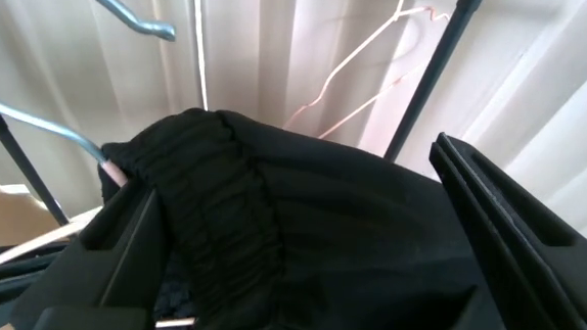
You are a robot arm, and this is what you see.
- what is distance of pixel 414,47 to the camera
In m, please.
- Its depth is about 0.648 m.
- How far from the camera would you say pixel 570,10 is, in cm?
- That's 57.4 cm.
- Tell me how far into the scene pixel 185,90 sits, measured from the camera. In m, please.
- It's about 0.773 m away.
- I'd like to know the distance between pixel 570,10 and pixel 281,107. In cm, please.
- Somewhere around 58.3 cm.
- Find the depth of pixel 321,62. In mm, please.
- That's 691 mm.
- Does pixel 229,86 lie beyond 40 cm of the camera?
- Yes
